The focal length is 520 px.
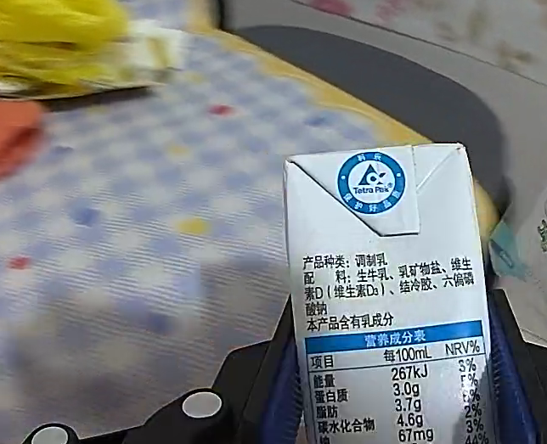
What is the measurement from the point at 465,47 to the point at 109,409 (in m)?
0.592

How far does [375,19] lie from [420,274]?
0.657 meters

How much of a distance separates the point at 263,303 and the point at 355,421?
0.148m

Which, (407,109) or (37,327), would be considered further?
(407,109)

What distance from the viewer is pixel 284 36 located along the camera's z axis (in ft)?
1.627

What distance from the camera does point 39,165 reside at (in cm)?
31.6

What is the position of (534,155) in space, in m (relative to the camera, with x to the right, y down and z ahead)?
(0.336, -0.084, 0.615)

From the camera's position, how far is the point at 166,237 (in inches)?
10.54

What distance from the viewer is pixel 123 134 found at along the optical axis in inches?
13.84

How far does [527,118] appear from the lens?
59.7cm

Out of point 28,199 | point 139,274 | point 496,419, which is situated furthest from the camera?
point 28,199

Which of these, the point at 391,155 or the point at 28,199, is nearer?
the point at 391,155

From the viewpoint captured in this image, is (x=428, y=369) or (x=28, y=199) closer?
(x=428, y=369)

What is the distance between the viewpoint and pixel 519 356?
0.086 meters

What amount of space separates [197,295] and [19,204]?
0.128m

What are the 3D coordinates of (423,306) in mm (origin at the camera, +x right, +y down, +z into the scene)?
(28, 17, 97)

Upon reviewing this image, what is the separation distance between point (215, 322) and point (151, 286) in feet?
0.116

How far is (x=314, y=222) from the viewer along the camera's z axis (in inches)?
4.19

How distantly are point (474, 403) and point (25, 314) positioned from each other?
198mm

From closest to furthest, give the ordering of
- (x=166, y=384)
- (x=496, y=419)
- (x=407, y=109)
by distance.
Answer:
(x=496, y=419)
(x=166, y=384)
(x=407, y=109)

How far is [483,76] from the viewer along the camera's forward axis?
0.611 meters

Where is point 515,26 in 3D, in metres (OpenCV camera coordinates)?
(0.283, -0.235, 0.548)

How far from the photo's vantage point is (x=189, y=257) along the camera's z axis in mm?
257
